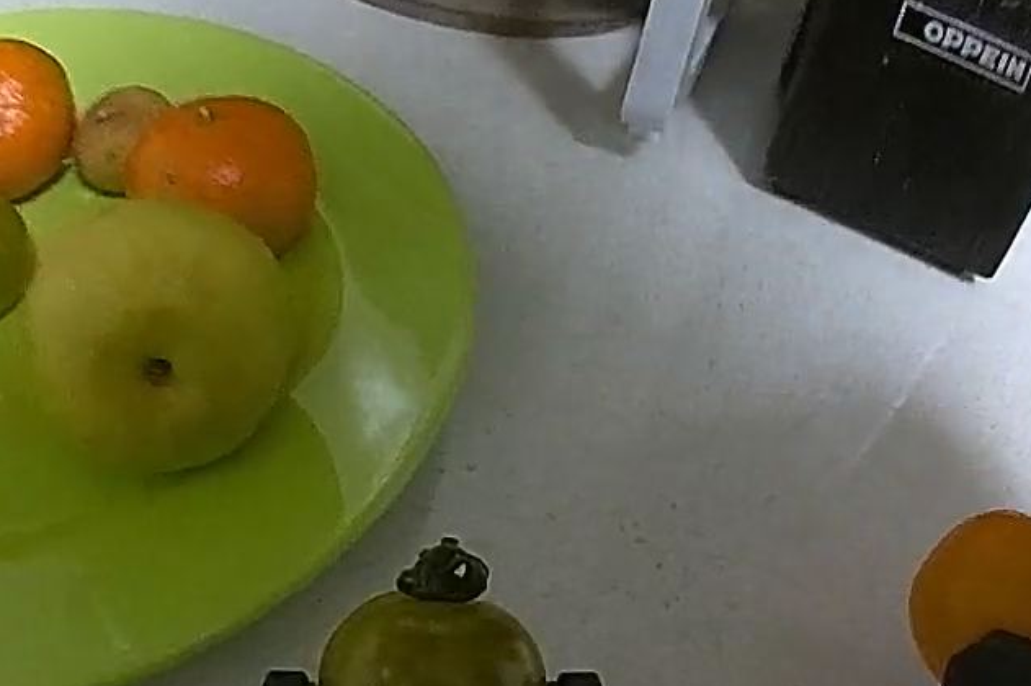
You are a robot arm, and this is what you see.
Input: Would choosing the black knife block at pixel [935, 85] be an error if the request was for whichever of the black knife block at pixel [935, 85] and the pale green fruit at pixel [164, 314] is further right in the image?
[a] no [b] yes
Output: a
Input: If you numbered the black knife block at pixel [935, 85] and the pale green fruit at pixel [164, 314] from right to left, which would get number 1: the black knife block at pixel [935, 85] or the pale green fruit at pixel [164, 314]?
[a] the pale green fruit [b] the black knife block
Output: b
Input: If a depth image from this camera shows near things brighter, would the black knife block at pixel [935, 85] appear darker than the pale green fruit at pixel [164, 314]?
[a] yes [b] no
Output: a
